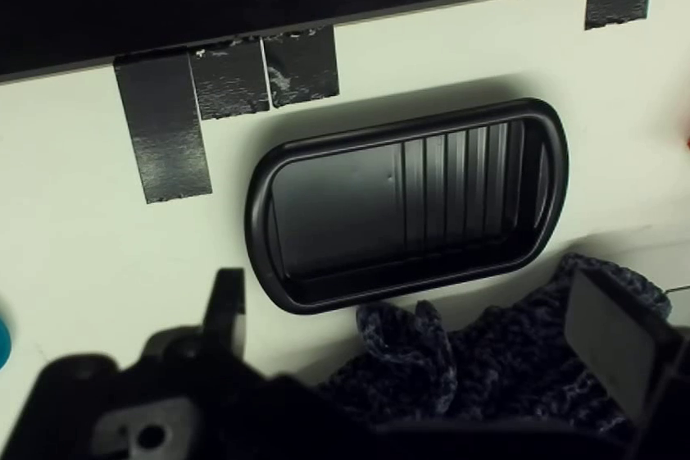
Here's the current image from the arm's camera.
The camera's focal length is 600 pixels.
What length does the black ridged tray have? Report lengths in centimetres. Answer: Around 25.9cm
